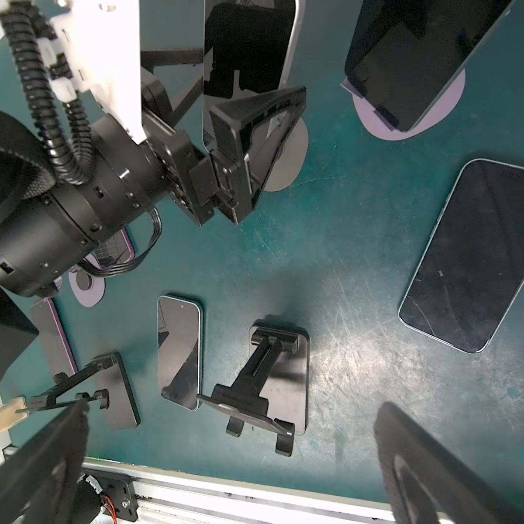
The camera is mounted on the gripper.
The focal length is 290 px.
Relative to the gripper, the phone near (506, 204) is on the right.
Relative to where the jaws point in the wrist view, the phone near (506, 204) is 1.5 centimeters up.
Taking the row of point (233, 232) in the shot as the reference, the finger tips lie below it.
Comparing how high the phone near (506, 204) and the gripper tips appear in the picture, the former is higher.
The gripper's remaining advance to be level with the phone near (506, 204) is 17.0 centimeters.
